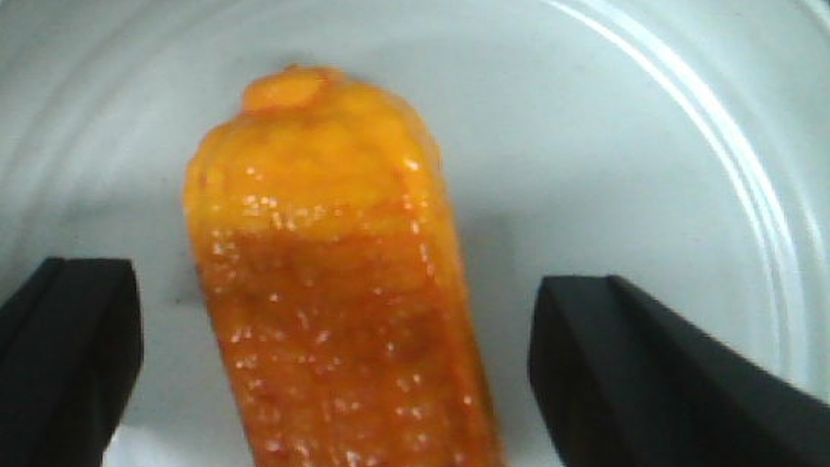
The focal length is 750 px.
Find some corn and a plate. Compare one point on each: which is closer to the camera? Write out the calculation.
Corn: pixel (320, 227), depth ≈ 11.5 cm
Plate: pixel (610, 58), depth ≈ 15.5 cm
Compare the depths: 11.5 < 15.5
Answer: corn
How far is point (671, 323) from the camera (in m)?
0.091
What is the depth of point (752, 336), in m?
0.156
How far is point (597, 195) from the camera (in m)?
0.156
